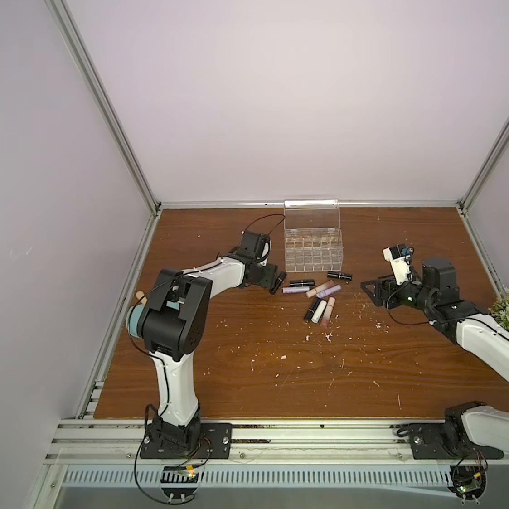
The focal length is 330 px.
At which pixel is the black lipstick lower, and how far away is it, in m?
(315, 301), 0.970 m
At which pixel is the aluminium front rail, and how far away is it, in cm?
(256, 442), 76.1 cm
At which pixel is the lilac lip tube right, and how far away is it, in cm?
(334, 289), 99.3 cm
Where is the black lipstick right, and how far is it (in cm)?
(331, 273), 103.2 cm
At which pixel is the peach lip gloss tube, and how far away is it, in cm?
(311, 293), 98.2 cm
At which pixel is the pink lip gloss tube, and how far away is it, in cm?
(329, 310), 94.5 cm
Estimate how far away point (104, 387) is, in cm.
83.8
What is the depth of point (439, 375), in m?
0.844
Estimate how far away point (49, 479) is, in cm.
71.4
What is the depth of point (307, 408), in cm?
79.9
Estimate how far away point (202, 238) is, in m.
1.158
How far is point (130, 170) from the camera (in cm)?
111.4
